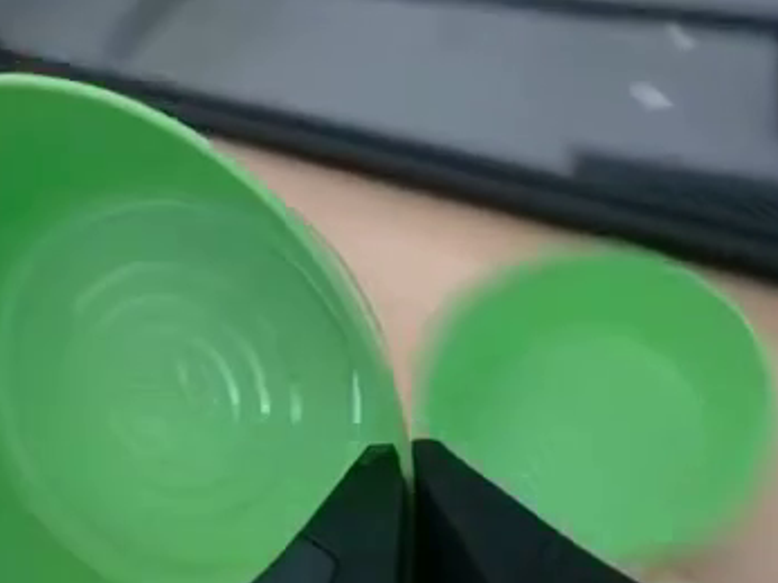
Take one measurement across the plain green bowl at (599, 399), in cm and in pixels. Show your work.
Physical span ≈ 12.0 cm
Edge pixels: (477, 291), (751, 495)
Span in the image = sqrt((751 - 477)^2 + (495 - 291)^2) = 342 px
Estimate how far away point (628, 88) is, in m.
1.419
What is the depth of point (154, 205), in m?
0.134
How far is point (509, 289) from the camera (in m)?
0.286
